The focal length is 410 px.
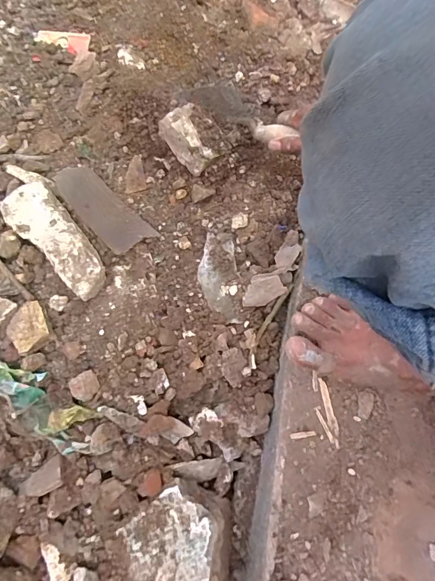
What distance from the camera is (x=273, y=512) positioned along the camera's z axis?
44.8cm

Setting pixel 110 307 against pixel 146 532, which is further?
pixel 110 307

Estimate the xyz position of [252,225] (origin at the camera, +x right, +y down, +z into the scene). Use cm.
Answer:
(4.8, -9.2, 55.4)

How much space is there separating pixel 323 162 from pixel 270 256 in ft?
1.235

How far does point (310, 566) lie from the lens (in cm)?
43.7

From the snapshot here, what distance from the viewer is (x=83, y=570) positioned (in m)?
0.436

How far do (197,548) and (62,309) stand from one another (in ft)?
0.944

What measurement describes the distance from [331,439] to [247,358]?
4.96 inches

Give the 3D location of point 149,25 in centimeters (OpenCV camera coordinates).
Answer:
(-11.1, -43.3, 61.3)

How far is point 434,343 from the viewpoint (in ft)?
0.611

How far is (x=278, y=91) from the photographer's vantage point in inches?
25.15

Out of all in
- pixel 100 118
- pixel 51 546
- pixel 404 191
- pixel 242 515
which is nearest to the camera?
pixel 404 191

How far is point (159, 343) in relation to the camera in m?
0.512

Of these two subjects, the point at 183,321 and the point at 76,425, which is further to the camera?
the point at 183,321

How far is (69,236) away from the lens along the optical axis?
0.481 meters

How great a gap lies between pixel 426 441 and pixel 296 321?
0.628 ft

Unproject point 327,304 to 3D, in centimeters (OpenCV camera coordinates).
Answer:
(12.8, 1.3, 49.2)

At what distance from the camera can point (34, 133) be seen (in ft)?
1.855

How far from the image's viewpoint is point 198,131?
532mm

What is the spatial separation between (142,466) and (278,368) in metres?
0.193

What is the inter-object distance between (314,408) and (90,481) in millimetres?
254

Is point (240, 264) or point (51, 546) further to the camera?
point (240, 264)

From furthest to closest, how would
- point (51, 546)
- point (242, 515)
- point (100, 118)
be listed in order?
1. point (100, 118)
2. point (242, 515)
3. point (51, 546)
